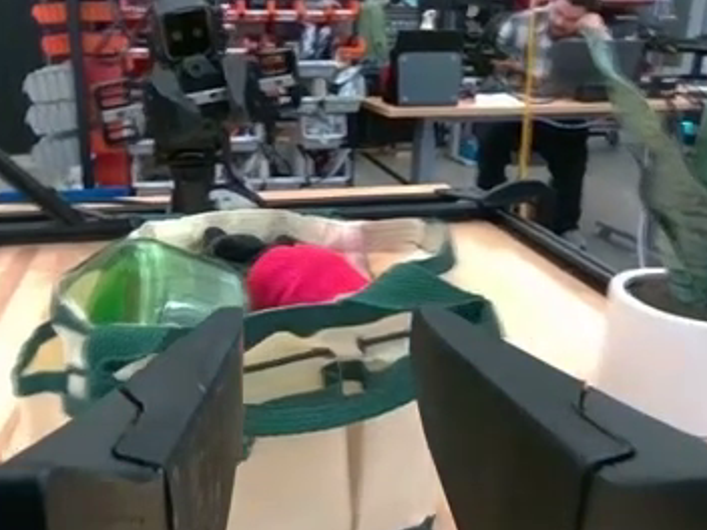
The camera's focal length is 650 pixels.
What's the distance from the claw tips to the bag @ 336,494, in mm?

Estimated at 196 millimeters.

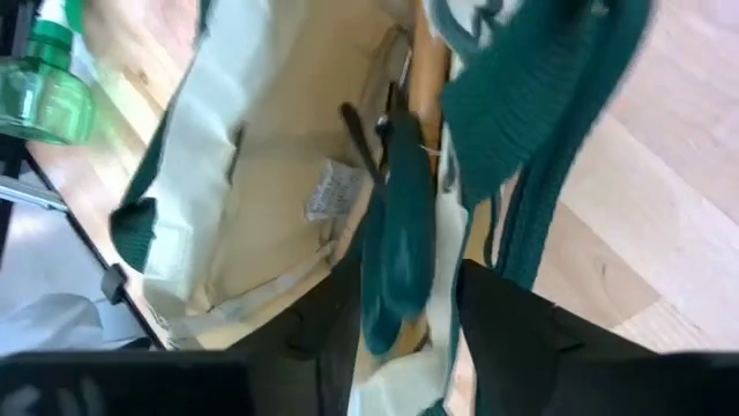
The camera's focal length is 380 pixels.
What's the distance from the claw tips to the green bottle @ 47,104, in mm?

Estimated at 418 millimeters.

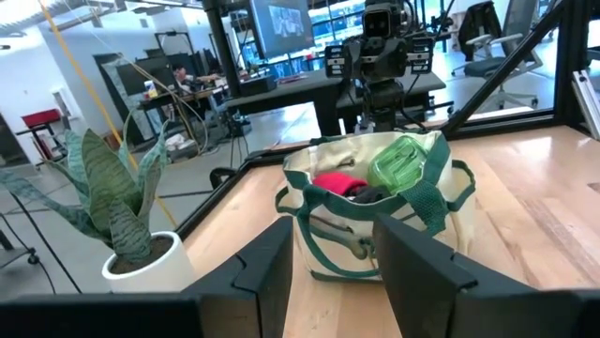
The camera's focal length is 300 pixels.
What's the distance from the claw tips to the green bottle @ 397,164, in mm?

Estimated at 225 millimeters.

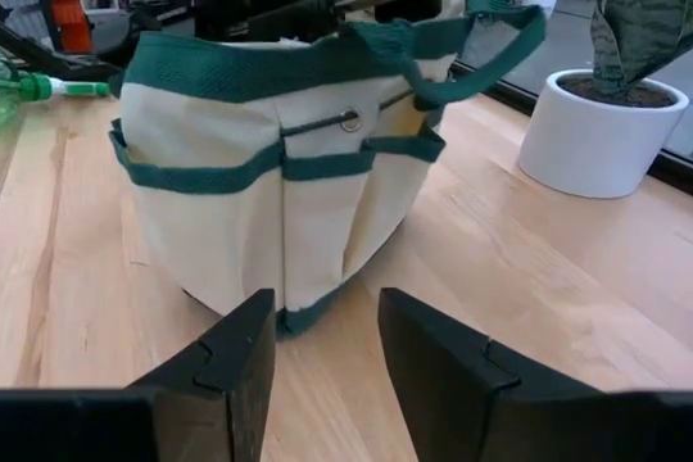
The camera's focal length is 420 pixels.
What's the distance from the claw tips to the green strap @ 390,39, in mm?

Estimated at 92 millimeters.

